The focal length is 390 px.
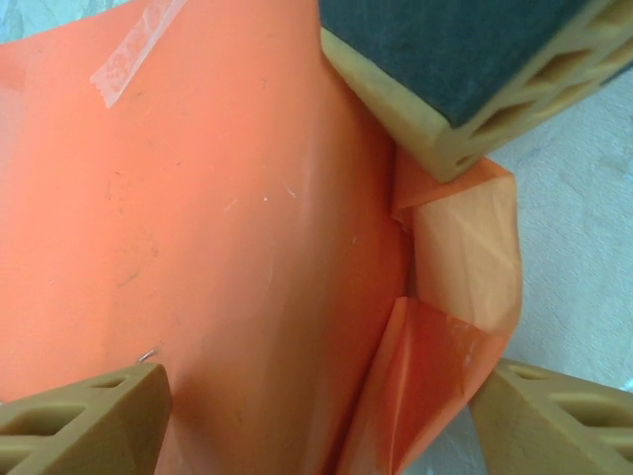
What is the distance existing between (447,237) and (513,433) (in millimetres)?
40

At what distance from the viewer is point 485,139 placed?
0.066 meters

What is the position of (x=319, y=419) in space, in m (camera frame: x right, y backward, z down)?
(0.002, -0.081, 0.039)

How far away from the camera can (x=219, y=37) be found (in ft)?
0.326

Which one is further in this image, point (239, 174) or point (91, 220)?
point (91, 220)

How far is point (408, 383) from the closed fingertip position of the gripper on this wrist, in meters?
0.023

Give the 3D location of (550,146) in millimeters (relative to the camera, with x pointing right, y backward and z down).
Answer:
(78, -125, -29)

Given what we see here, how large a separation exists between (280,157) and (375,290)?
3.8 cm

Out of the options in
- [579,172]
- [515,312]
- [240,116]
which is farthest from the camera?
[579,172]

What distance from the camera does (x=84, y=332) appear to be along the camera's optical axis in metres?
0.115

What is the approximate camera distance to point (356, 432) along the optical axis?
0.280 feet

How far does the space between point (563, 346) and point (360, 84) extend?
0.101 m

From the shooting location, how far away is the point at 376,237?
9.2 cm

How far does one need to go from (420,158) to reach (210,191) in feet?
0.171

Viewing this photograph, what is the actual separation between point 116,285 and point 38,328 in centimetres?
3.7

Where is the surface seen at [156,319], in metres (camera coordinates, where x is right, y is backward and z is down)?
(-0.042, -0.103, 0.023)

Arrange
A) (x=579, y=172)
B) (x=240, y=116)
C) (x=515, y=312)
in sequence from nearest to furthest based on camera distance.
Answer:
(x=515, y=312) < (x=240, y=116) < (x=579, y=172)

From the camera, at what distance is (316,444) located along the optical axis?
80 millimetres

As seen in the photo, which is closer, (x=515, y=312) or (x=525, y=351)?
(x=515, y=312)

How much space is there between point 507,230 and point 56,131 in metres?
0.156

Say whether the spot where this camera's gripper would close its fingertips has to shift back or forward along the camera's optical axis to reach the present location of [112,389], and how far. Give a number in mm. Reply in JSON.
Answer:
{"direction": "back", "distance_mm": 17}

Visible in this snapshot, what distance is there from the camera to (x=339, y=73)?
0.078 m

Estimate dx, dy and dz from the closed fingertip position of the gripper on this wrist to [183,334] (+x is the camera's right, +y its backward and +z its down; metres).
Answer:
(-0.033, -0.002, -0.009)

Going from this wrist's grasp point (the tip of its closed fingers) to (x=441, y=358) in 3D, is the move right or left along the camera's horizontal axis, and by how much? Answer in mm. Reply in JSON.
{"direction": "right", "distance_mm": 26}

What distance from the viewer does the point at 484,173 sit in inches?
3.08

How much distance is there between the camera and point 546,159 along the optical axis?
0.409ft

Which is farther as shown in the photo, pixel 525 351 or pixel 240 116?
pixel 525 351
